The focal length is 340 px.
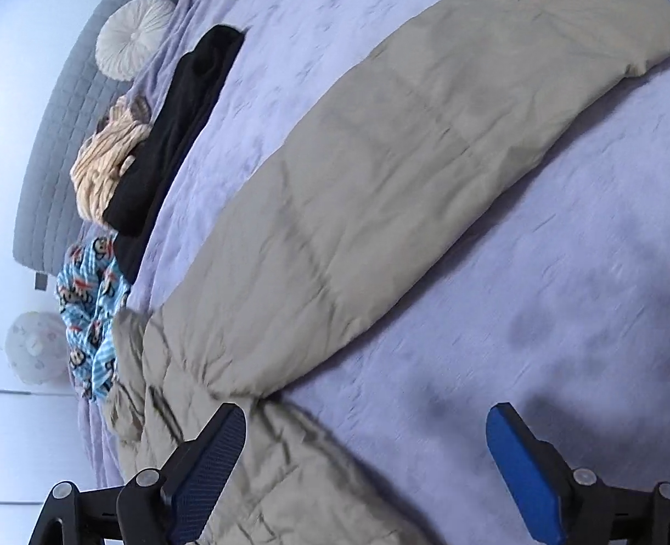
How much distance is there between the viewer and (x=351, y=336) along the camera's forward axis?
6.91 inches

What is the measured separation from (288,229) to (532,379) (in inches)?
6.27

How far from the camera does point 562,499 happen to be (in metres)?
0.051

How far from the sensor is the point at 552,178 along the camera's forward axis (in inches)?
4.92

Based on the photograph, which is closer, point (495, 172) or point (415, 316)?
point (495, 172)

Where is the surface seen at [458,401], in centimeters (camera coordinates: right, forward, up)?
(5.7, 14.2, -5.9)

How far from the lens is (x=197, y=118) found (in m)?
0.494

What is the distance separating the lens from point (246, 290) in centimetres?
22.9

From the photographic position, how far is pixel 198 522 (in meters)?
0.066

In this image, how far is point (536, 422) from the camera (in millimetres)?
112

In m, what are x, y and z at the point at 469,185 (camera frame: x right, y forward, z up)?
(0.058, 0.139, 0.040)

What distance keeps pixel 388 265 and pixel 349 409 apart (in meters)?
0.090

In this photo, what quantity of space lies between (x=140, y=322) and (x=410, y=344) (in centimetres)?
39.4

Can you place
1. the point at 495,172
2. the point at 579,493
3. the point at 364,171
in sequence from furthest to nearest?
the point at 364,171 → the point at 495,172 → the point at 579,493

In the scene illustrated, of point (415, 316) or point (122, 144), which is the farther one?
point (122, 144)

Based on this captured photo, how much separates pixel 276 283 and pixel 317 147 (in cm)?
9.1

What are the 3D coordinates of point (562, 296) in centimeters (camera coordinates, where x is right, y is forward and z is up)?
(9.2, 11.5, -0.7)

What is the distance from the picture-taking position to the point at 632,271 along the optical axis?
94 mm

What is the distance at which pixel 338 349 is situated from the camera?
0.182 m

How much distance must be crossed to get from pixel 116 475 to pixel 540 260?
0.944 m

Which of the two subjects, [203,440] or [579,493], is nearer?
[579,493]

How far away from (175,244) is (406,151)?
1.225 feet

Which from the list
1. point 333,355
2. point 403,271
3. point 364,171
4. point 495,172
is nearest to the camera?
point 495,172
